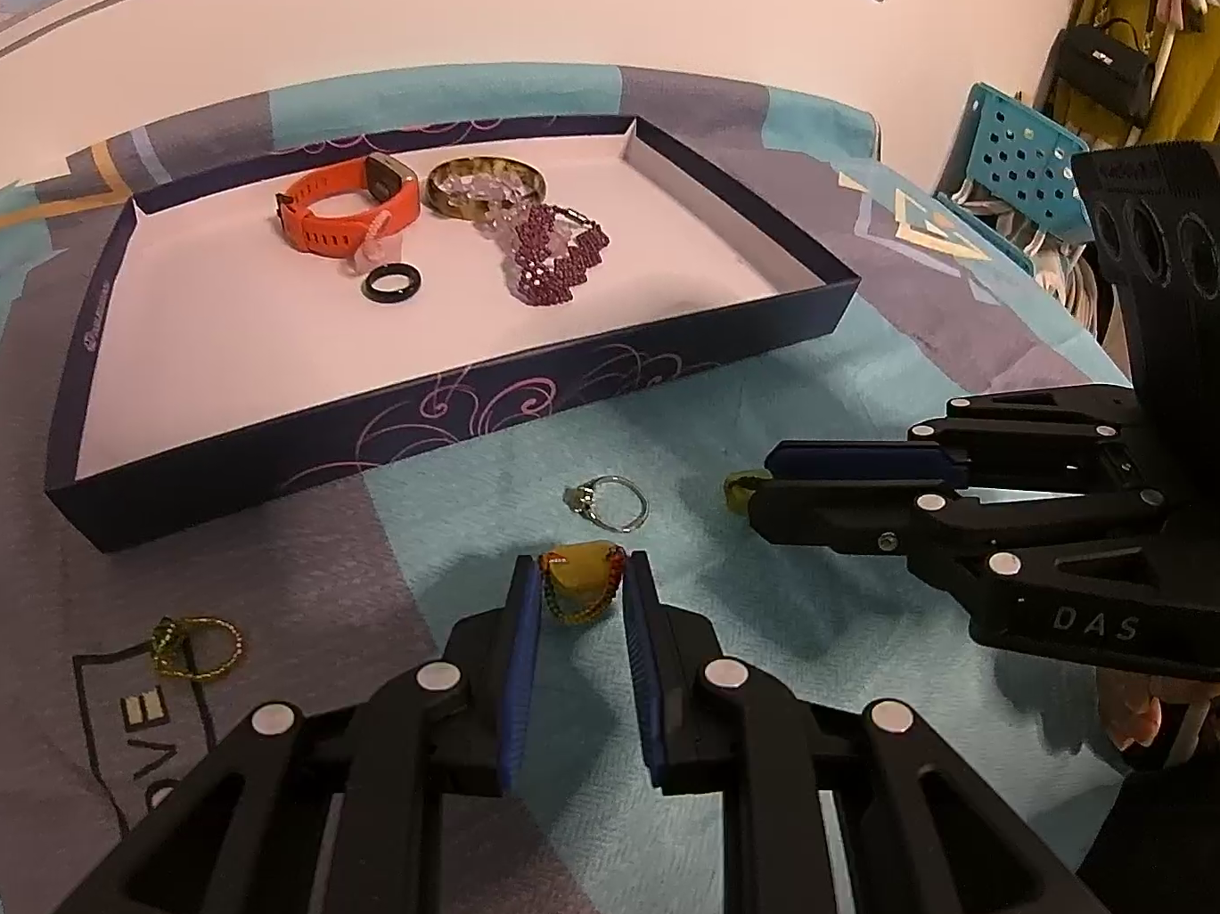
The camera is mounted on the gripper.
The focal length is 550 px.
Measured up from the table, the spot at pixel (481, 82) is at 0.030 metres.
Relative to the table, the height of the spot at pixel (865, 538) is 0.035 metres.
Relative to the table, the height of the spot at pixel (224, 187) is 0.018 metres.
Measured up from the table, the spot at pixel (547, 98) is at 0.016 metres.
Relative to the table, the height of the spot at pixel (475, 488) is 0.000 metres.
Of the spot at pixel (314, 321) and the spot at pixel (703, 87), the spot at pixel (703, 87) is higher.
